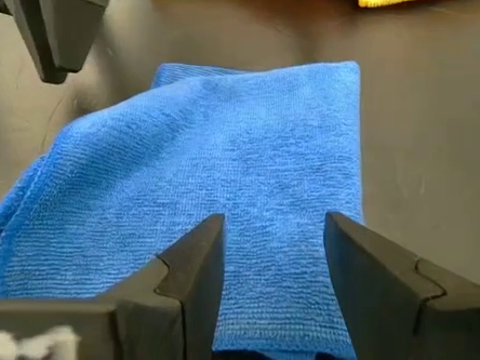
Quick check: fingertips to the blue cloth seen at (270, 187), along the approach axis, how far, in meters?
Estimated 0.048 meters.
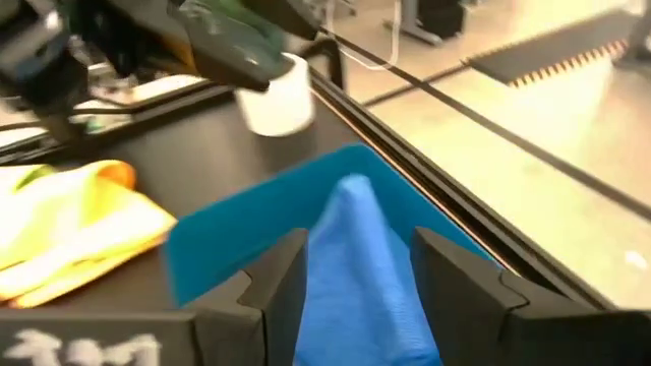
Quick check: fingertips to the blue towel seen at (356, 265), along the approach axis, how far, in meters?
Estimated 0.124 meters.
